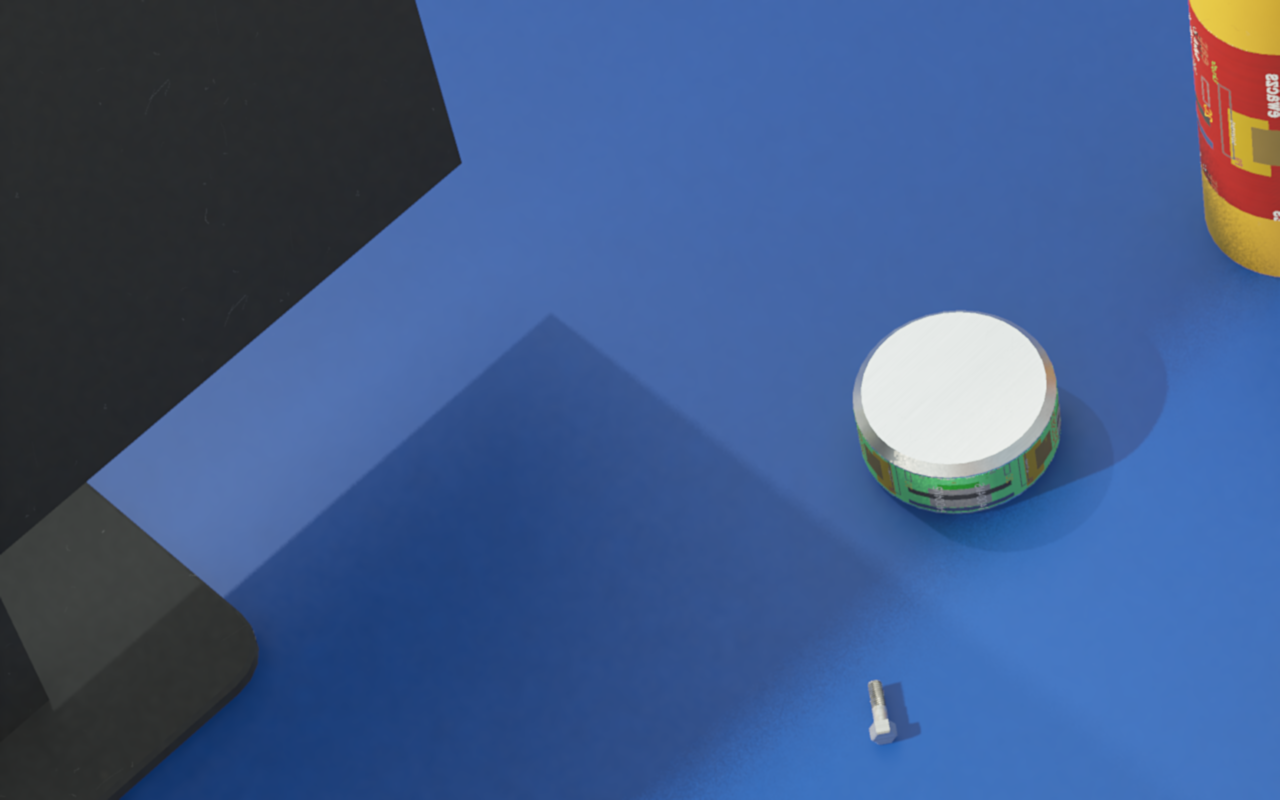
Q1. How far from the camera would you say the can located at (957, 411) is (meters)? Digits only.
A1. 1.90

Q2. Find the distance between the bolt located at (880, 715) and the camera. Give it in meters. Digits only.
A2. 1.86

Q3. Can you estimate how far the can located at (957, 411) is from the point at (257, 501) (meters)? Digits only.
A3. 0.31

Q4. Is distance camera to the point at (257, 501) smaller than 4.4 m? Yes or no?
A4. Yes.

